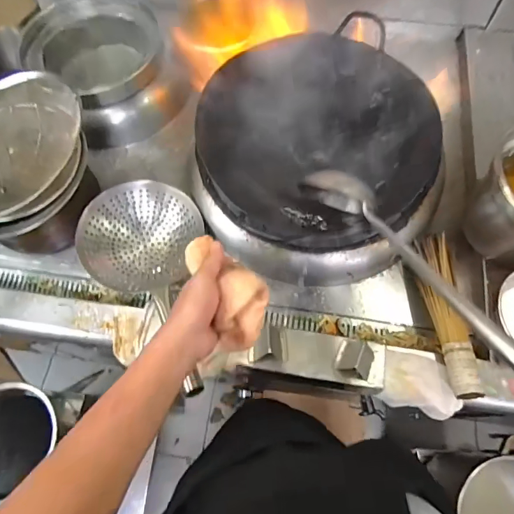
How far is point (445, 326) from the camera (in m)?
0.700
